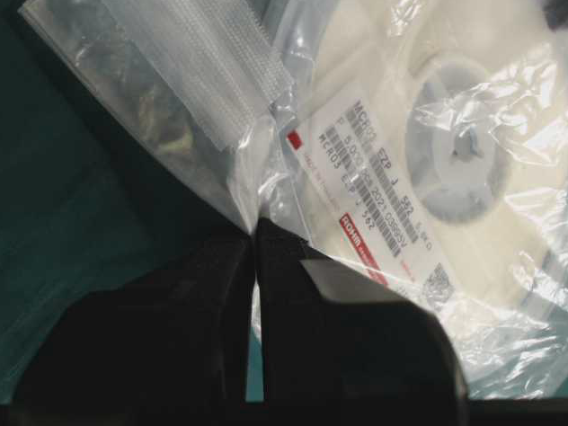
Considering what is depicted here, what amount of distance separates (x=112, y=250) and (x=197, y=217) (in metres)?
0.03

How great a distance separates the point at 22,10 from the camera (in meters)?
0.14

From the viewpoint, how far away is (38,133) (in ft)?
0.43

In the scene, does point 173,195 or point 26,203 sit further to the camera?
point 173,195

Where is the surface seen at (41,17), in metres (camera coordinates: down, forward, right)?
(-0.050, 0.145, -0.062)

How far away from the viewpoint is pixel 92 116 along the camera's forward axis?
136mm

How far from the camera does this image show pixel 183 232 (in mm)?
166

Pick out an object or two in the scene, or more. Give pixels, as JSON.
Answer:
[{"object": "zip strip", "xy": [203, 82]}]

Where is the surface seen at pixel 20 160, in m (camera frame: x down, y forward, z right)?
(-0.012, 0.131, -0.061)

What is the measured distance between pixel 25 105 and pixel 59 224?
2.9cm

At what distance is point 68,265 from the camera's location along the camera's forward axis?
13.9 centimetres

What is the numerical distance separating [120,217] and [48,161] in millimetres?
22

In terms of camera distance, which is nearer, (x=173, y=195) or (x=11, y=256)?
(x=11, y=256)

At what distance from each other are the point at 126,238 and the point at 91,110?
33 millimetres

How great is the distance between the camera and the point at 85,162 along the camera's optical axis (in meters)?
0.14

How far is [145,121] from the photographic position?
15.2 cm

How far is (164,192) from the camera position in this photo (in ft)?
0.52
